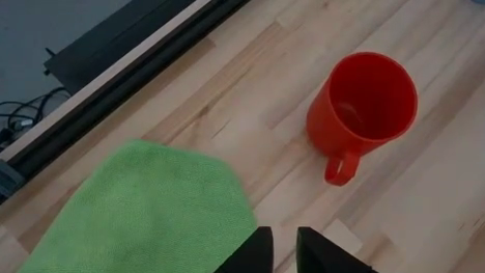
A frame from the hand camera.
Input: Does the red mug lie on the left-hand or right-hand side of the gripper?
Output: The answer is right.
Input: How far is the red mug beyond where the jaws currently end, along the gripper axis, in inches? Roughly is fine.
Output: 11 inches in the pointing direction.
